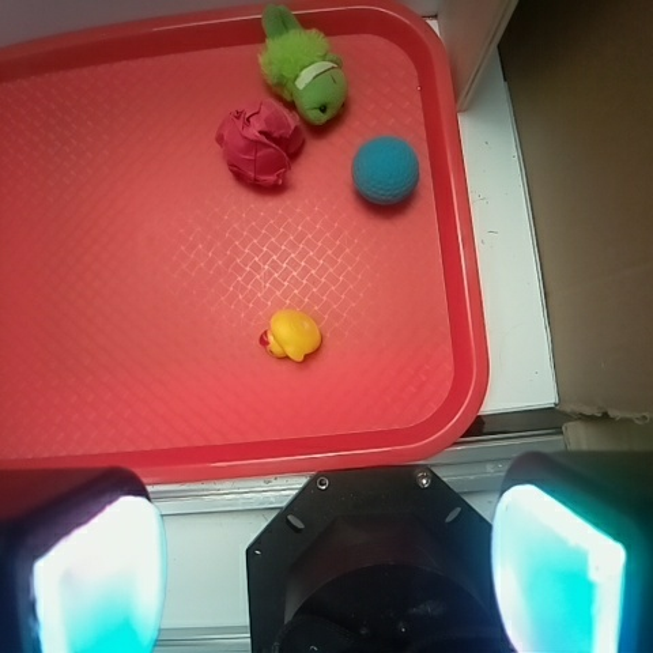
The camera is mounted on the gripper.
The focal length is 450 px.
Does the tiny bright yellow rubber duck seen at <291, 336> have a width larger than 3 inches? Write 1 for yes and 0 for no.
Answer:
0
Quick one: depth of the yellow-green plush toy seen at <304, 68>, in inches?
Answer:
about 11.0 inches
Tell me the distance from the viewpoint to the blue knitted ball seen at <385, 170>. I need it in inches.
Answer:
about 10.5 inches
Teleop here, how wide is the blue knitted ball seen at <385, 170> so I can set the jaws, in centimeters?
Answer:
about 4.0 centimeters
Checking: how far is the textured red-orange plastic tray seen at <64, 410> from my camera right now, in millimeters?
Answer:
about 296 millimeters
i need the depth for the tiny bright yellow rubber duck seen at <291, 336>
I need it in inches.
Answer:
about 10.8 inches
